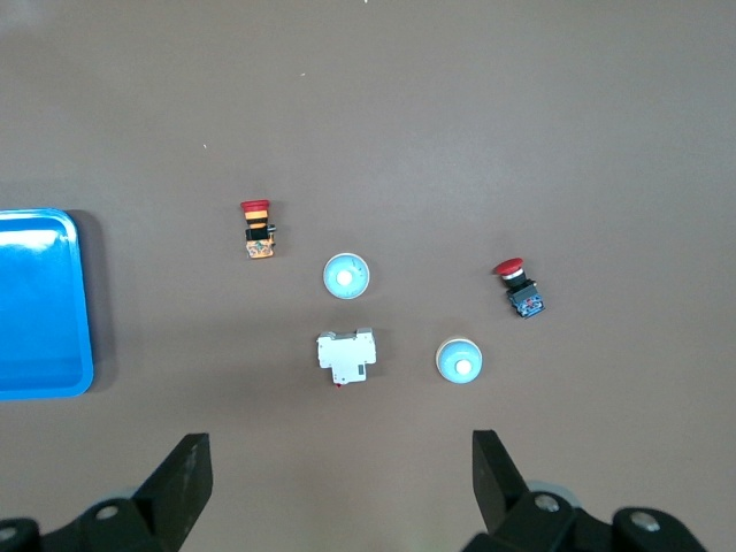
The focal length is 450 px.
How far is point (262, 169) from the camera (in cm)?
61.6
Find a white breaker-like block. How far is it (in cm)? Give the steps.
Location: (346, 353)
Edges: (318, 360), (375, 354)
Size in the image = √((375 − 318)² + (360 − 354)²) = 57 px
Physical size ≈ 7.8 cm
Distance = focal length × physical size / size in the image = 450 × 7.8 / 57 = 61.6 cm
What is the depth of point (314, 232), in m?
0.625
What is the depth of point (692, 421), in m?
0.640
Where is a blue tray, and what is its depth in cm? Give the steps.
Location: (44, 330)
Edges: (46, 208), (46, 397)
Size in the image = 397 − 208 = 189 px
Physical size ≈ 26.2 cm
Distance = focal length × physical size / size in the image = 450 × 26.2 / 189 = 62.4 cm
